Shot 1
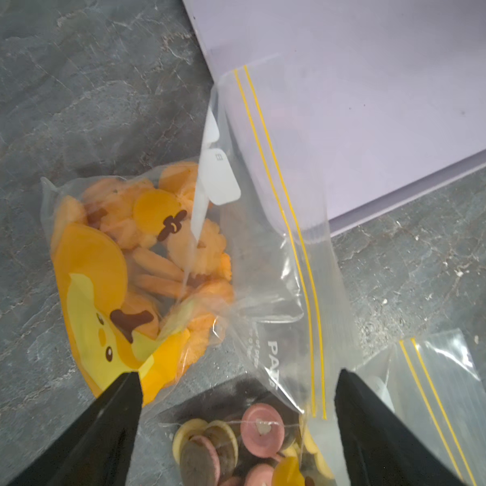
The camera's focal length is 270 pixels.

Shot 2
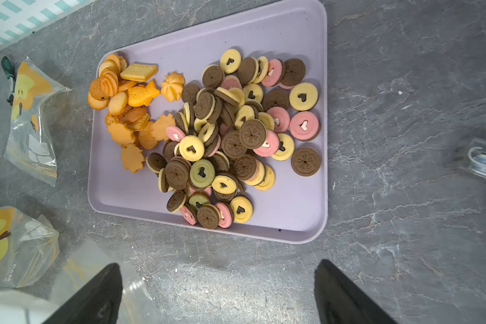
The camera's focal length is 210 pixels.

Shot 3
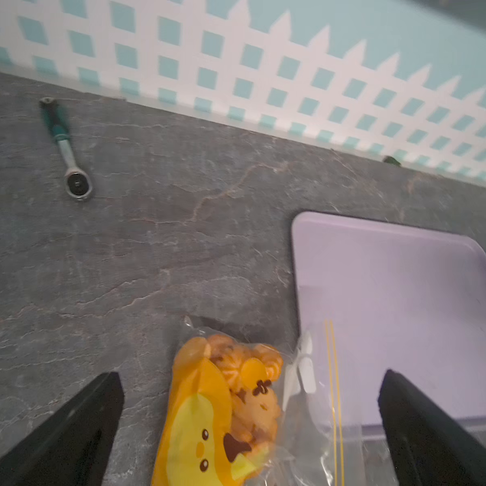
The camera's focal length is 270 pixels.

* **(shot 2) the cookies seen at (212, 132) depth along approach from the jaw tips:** 17 centimeters
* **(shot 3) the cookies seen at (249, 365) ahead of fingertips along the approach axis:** 13 centimeters
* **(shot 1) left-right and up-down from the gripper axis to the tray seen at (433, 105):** right 17 centimeters, up 8 centimeters
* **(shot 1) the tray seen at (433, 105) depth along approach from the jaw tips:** 19 centimeters
